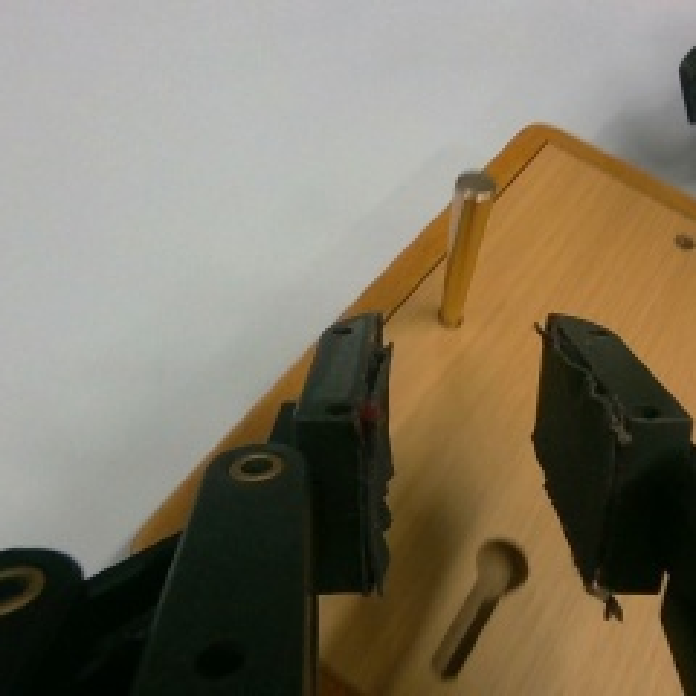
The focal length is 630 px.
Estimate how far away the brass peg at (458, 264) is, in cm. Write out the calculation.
Actual size ≈ 3.8 cm
Endpoints: (445, 326), (480, 170)
Apparent size = √((480 - 445)² + (326 - 170)²) = 160 px
Distance from the camera = focal length · actual size / apparent size = 630 · 3.8 / 160 = 15.0 cm
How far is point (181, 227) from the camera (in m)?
0.19
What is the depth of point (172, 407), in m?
0.16
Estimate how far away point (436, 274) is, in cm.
16.2
